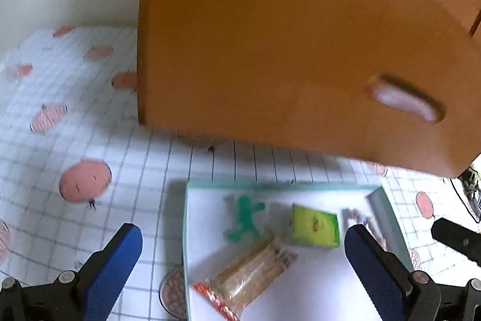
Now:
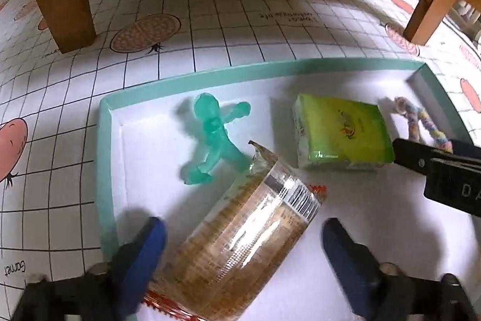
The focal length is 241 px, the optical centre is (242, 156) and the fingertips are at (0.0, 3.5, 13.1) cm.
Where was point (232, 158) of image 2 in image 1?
[252, 232]
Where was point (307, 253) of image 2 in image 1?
[280, 287]
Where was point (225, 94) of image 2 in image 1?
[253, 196]
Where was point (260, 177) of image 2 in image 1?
[267, 244]
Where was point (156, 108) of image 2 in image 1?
[213, 194]
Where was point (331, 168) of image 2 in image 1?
[303, 245]
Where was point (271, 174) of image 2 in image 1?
[271, 243]
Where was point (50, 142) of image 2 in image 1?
[133, 191]
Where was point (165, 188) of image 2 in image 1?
[215, 240]
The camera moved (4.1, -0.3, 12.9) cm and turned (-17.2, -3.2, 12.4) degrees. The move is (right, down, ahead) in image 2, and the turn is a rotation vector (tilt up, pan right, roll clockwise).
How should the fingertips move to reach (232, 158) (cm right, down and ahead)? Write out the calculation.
Same point in image 1: (252, 232)
Lens distortion: small
Without the rotation = (252, 232) rotated by (17.2, 3.2, -12.4) degrees = (273, 153)
Parallax in x = 273 - 232 = 41 px
Pixels from centre = 273 - 242 = 31 px
Depth = (focal length * move right - pixels from centre * move ahead) / parallax = (241 * 4.1 - 31 * 12.9) / 41 = (988.1 - 399.9) / 41 = 588.2 / 41 = 14.3 cm
Right of the camera = (x - centre x) * depth / focal length = (232 - 242) * 14.3 / 241 = -0.6 cm
Down from the camera = (y - centre y) * depth / focal length = (158 - 156) * 14.3 / 241 = 0.1 cm
Offset = (right, down, depth) - fingertips = (-0.6, 0.1, 14.3) - (0.0, 3.5, 13.1) = (-0.6, -3.4, 1.2) cm
Is that point where the fingertips would close? no
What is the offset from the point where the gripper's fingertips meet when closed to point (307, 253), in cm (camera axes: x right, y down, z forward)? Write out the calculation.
Same point in image 1: (280, 287)
Lens distortion: too large to triangulate
Estimated depth: about 13.0 cm
Right of the camera: about 3.8 cm
Down from the camera: about 5.7 cm
Offset = (right, down, depth) - fingertips = (3.8, 5.7, 13.0) - (0.0, 3.5, 13.1) = (3.8, 2.2, -0.1) cm
Is that point where the fingertips would close? no
